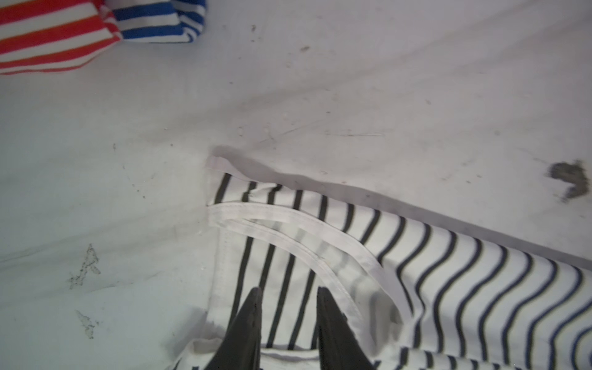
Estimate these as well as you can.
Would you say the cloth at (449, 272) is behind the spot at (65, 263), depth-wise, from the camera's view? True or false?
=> False.
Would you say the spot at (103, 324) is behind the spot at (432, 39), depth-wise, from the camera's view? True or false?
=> True.
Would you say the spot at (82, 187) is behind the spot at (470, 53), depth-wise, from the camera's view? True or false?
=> True.
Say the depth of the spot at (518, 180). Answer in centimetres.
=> 14.2cm.
